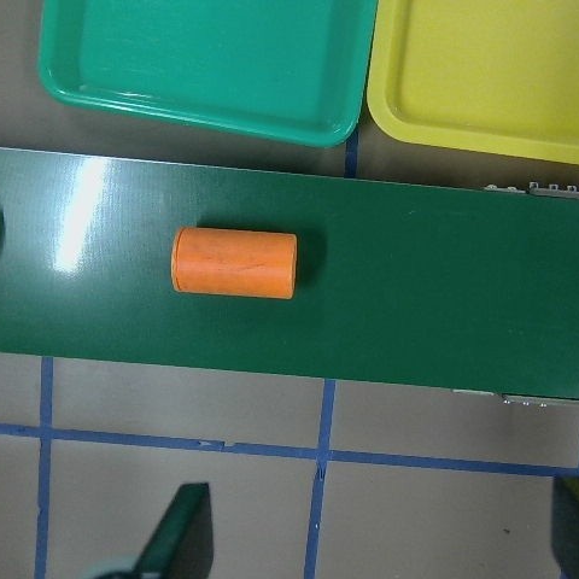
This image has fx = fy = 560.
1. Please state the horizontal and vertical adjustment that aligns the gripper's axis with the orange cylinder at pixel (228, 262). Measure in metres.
Move 0.086 m left and 0.051 m up.
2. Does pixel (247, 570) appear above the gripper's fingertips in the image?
No.
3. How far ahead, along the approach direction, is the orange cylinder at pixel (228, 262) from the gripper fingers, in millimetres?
About 226 mm.
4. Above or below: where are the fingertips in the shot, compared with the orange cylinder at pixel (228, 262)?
In the shot, the fingertips are below the orange cylinder at pixel (228, 262).
